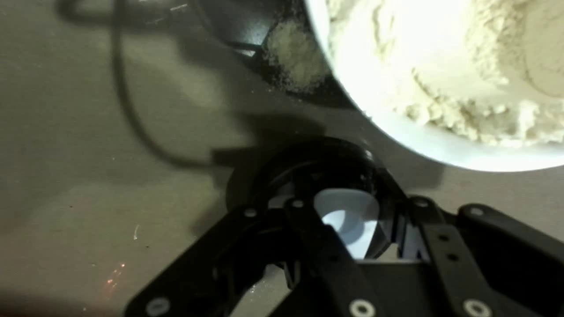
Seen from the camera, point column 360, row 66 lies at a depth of 0.116 m.
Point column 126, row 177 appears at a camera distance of 0.217 m.
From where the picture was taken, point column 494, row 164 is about 0.130 m away.
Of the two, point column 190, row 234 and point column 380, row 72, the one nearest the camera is point column 380, row 72.
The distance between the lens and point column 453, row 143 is 0.132 m.
